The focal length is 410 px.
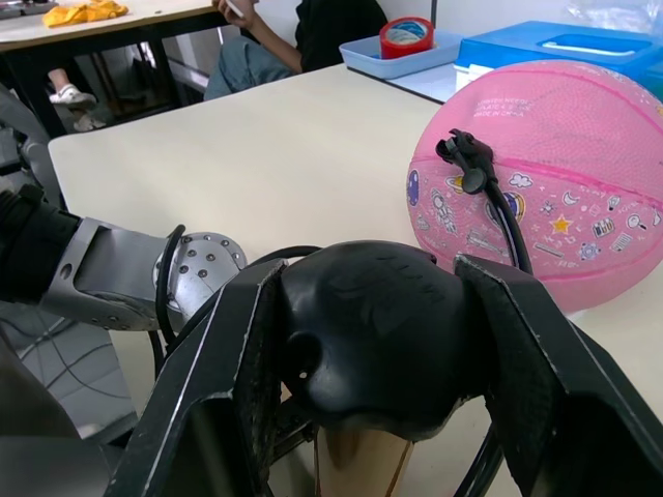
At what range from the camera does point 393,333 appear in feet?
0.23

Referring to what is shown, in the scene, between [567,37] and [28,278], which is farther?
[567,37]

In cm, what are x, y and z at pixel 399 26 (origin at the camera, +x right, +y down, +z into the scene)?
(13.1, -43.7, 78.5)

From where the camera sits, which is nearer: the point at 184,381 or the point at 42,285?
the point at 184,381

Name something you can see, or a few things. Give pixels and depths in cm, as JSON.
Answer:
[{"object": "ball", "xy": [560, 166], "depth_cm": 21.3}]

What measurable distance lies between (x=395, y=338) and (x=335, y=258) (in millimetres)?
22

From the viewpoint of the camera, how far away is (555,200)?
21.5 cm

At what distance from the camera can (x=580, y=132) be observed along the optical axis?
21.2 centimetres

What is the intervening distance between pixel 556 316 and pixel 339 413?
0.129 ft

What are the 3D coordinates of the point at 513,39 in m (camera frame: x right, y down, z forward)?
(0.251, -0.290, 0.551)

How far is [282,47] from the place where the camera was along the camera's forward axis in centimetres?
139.3

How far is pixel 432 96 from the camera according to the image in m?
0.67

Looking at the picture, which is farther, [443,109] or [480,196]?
[443,109]

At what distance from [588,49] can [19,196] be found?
616mm

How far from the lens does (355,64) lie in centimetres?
80.7

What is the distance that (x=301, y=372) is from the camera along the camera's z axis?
0.08 m

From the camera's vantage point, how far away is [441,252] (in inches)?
10.59

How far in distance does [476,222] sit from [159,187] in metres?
0.41
